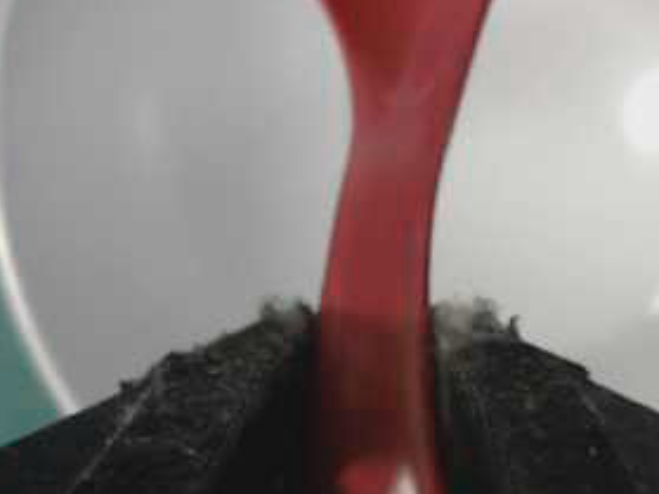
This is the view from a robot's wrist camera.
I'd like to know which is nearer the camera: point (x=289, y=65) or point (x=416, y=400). Point (x=416, y=400)
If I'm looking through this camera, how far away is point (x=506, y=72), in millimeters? 281 mm
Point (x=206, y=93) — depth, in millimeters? 279 mm
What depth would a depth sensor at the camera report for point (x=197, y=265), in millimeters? 274 mm
